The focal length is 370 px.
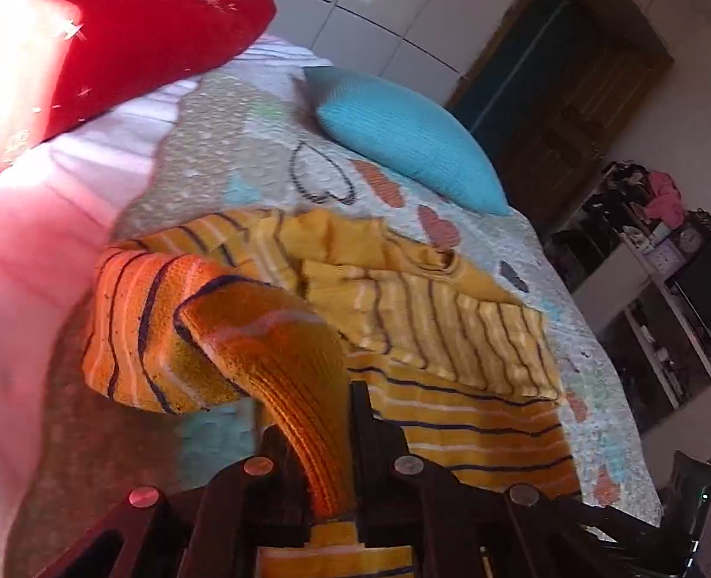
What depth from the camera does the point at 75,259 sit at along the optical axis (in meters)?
0.23

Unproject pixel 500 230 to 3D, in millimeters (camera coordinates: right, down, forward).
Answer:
(316, -128, 762)

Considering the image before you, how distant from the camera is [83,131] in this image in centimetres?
33.3

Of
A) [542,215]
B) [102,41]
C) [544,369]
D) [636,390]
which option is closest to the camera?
[102,41]

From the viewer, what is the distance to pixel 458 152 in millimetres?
630

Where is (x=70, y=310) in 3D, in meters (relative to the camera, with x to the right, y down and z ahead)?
(-0.192, 0.014, 0.199)

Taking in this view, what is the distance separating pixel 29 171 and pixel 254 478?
0.38 meters

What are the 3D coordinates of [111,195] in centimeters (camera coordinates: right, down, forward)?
(-22.5, -8.8, 28.4)

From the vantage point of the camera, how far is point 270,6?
88.3 cm

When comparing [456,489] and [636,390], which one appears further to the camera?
[636,390]

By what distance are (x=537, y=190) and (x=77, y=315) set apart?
121.39 inches

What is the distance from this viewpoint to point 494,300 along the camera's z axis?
49.8cm

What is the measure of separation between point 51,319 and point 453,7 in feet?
7.35

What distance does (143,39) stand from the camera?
32.7 cm

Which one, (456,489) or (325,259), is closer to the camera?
(456,489)

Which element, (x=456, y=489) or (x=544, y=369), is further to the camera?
(x=544, y=369)

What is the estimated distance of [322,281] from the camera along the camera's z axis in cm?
32.7

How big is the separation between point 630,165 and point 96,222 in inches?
102.94

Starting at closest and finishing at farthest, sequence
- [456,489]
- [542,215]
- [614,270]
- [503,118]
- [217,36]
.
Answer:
[456,489] → [217,36] → [614,270] → [542,215] → [503,118]

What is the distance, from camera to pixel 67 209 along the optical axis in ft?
0.83

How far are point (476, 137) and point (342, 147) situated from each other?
3.01m

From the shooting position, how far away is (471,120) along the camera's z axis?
9.808 ft

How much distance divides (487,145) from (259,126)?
3218 millimetres
